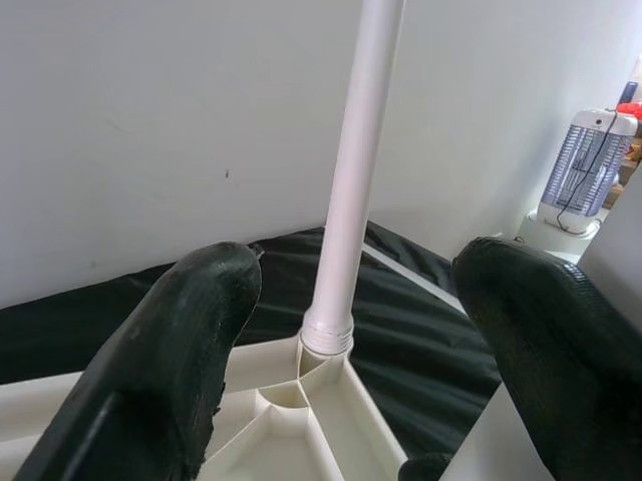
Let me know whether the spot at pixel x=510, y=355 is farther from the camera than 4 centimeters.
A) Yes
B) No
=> A
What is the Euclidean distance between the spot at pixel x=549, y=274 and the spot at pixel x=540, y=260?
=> 0.5 centimeters.
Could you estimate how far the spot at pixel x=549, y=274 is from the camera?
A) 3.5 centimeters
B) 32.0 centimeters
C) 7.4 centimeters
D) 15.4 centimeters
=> C
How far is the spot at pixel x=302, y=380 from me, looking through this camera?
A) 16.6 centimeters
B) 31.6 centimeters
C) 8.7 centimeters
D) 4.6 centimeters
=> B
